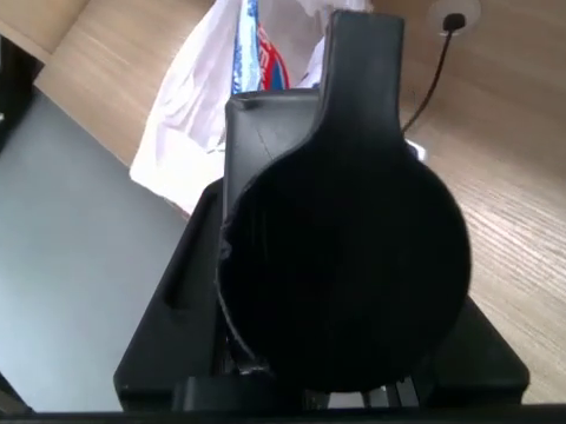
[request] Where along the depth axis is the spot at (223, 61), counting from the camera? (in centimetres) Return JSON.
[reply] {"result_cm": 49.5}
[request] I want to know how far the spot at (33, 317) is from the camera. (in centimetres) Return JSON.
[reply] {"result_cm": 144.5}
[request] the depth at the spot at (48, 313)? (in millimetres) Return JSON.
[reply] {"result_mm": 1428}
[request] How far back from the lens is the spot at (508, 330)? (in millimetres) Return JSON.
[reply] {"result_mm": 376}
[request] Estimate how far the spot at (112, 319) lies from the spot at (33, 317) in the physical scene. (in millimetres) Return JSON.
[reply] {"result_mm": 375}
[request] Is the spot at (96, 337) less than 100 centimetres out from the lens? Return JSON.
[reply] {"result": false}
